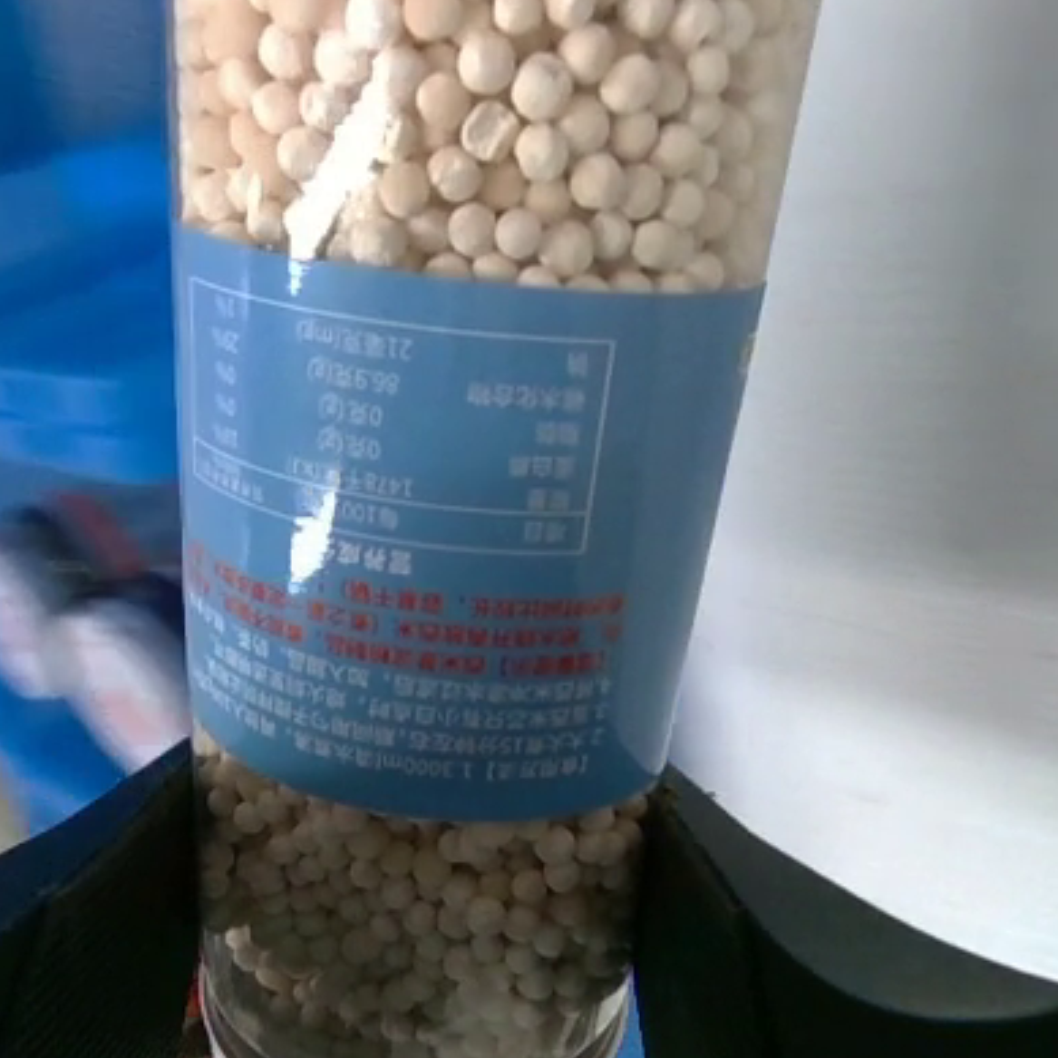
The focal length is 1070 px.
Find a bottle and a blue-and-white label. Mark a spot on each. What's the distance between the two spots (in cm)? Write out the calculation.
Bottle: pixel (480, 197), depth ~ 8.6 cm
Blue-and-white label: pixel (450, 482), depth ~ 9.3 cm
Gap across the image ~ 2.2 cm
Depth gap = 9.3 - 8.6 = 0.7 cm
Distance = sqrt(gap across the image**2 + depth gap**2) = sqrt(2.2**2 + 0.7**2) = 2.3 cm
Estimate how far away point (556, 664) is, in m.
0.103
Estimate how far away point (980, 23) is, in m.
0.170
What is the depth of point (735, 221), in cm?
9.2
